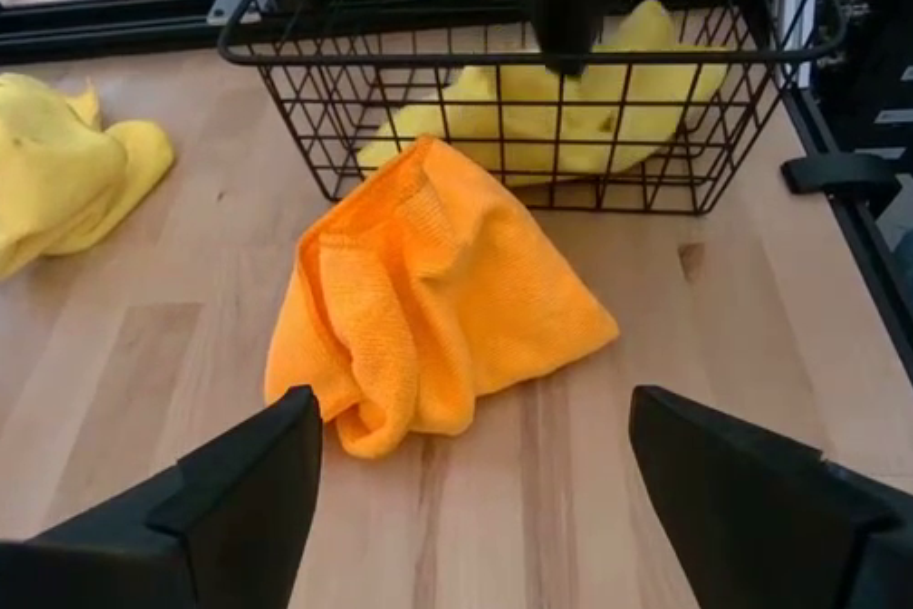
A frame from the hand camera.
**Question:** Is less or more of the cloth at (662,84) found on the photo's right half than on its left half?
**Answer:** more

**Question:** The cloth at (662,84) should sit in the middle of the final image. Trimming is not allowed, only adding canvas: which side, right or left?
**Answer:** right

